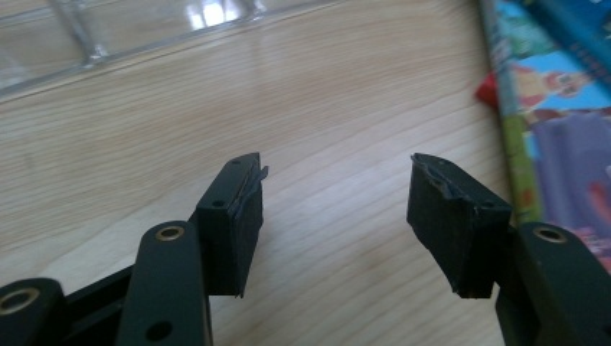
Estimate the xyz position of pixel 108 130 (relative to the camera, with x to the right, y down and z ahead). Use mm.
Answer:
(-83, -18, 132)

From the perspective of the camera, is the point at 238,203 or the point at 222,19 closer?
the point at 238,203

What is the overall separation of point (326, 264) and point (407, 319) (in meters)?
0.034

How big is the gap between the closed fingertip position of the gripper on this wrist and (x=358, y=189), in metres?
0.023

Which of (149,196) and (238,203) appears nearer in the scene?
(238,203)

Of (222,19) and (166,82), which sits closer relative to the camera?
(166,82)

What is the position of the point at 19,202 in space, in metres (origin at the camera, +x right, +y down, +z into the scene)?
(-0.106, 0.011, 0.115)

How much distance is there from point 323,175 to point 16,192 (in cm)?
11.7

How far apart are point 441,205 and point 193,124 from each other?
0.106 meters

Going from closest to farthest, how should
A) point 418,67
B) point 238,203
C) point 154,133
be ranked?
point 238,203 < point 154,133 < point 418,67

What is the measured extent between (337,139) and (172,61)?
8.9 centimetres

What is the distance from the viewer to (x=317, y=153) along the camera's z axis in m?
0.137

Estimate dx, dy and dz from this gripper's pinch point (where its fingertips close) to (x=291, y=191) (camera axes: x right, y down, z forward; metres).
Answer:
(-0.015, 0.005, 0.016)

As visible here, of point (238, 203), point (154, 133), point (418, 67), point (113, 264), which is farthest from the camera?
point (418, 67)

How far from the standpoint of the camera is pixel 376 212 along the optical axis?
0.127 m

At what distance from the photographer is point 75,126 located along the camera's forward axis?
0.131m

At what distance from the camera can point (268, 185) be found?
12.8 centimetres

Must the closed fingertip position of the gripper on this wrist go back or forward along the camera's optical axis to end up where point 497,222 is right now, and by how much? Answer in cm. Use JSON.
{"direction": "back", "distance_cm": 4.5}

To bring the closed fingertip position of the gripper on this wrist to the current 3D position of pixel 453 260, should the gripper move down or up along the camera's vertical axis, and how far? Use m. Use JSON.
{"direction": "down", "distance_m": 0.019}

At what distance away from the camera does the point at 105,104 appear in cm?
13.7

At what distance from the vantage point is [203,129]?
0.448 ft

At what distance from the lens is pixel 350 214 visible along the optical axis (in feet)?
0.413

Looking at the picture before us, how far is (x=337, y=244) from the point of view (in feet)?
0.394

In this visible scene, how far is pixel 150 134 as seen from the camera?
0.133 metres

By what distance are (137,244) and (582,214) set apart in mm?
162

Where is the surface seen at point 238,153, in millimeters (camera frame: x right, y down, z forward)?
(-28, -8, 133)
